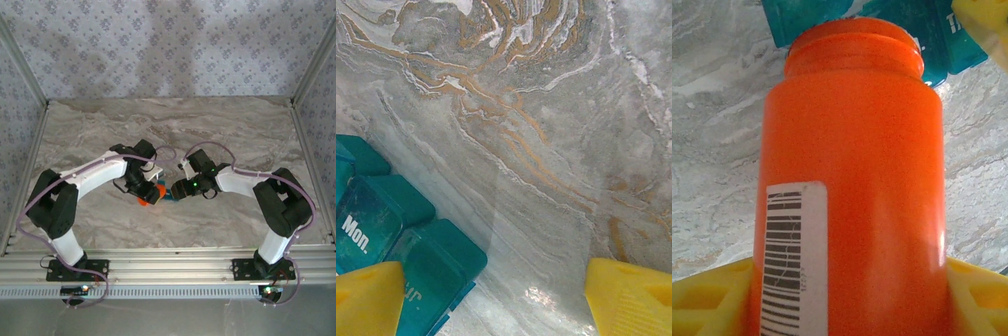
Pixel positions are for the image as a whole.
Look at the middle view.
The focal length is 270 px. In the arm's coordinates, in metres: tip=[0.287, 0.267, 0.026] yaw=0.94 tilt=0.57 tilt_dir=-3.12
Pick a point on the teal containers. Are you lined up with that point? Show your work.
Teal containers: at (367, 224)
Going straight down, the gripper lands at: (508, 260)
Offset right in the image: about -0.044 m
Offset up in the image: about 0.016 m
Image right, in the arm's axes = (cos(yaw), sin(yaw)) = (cos(0.94), sin(0.94)) = (0.590, 0.808)
Image up, in the arm's axes = (-sin(yaw), cos(yaw)) = (-0.808, 0.590)
Move = offset right * image right + offset up * image up = -0.044 * (0.590, 0.808) + 0.016 * (-0.808, 0.590) = (-0.039, -0.026) m
Goal = tip + move = (0.287, 0.267) + (-0.039, -0.026) = (0.248, 0.241) m
Distance to move = sqrt((-0.039)^2 + (-0.026)^2) = 0.047 m
Lined up (within 0.02 m)? 0.047 >= 0.02, so no
